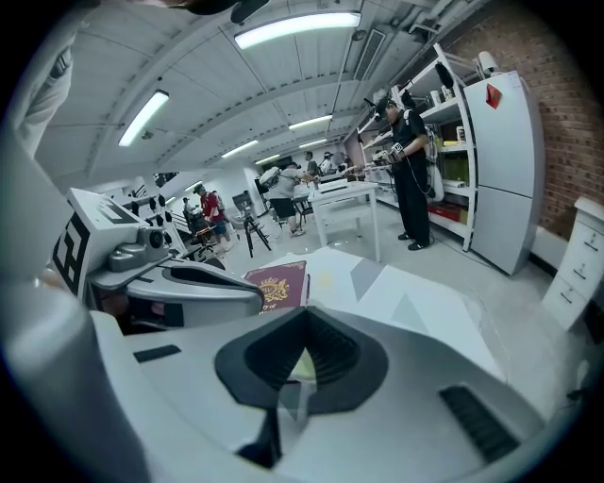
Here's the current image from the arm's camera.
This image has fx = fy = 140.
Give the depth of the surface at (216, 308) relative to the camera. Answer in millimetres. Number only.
90
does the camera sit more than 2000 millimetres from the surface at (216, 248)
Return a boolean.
True
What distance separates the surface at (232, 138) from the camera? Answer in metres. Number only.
3.338
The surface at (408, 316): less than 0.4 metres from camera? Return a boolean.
True
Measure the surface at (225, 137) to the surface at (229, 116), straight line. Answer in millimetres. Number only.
1237
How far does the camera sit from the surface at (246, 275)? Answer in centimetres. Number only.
31.4
